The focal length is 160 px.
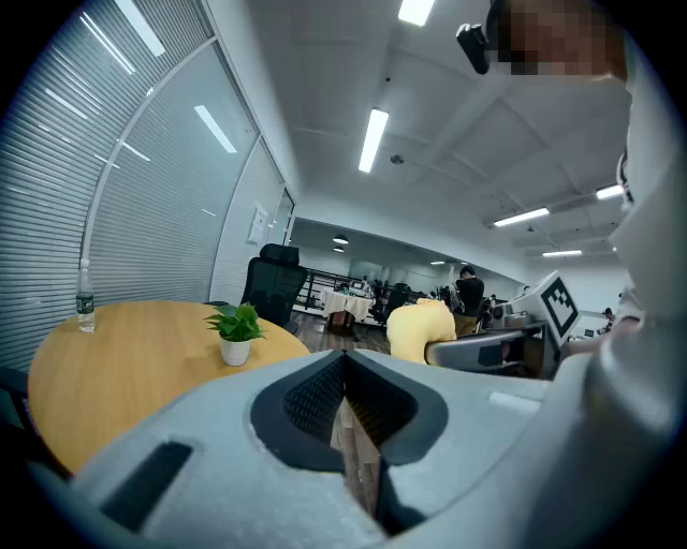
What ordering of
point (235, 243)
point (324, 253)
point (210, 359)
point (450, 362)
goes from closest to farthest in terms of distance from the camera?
point (450, 362)
point (210, 359)
point (235, 243)
point (324, 253)

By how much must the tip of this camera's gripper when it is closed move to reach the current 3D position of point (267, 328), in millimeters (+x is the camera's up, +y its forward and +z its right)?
(-257, 693, -420)

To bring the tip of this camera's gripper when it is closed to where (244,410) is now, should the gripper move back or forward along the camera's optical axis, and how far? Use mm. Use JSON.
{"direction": "back", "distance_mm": 65}

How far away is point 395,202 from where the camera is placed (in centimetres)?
358.5

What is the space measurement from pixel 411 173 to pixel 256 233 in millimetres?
3440

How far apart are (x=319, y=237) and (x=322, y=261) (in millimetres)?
653

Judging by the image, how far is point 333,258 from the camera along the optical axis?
14.451 ft

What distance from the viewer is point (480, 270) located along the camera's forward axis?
411.4 cm

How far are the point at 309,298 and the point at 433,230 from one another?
3.437m

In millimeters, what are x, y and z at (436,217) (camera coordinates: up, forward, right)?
(1372, 3650, 2319)

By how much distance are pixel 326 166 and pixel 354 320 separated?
11.458ft

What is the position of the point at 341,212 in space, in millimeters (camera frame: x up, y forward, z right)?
(1339, 3562, -50)

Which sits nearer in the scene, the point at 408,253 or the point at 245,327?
the point at 245,327

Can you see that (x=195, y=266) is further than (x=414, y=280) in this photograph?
No

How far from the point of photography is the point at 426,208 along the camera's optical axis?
361.6 centimetres

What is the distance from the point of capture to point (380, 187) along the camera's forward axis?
353.7 centimetres

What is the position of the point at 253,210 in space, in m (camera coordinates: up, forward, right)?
(0.761, 1.803, -1.124)

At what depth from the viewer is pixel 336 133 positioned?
245.2cm

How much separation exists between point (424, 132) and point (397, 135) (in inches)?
18.94

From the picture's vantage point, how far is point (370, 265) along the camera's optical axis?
4470mm

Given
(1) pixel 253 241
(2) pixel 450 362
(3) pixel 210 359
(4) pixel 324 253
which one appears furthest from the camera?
(4) pixel 324 253

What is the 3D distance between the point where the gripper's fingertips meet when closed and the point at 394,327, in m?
0.078

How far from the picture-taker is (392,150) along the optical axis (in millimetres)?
2717

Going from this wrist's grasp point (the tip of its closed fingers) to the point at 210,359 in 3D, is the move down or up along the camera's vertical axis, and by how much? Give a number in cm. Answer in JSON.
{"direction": "down", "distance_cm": 23.7}

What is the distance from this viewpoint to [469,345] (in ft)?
0.410

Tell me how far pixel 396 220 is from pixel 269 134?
9.974ft

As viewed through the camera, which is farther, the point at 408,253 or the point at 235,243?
the point at 408,253
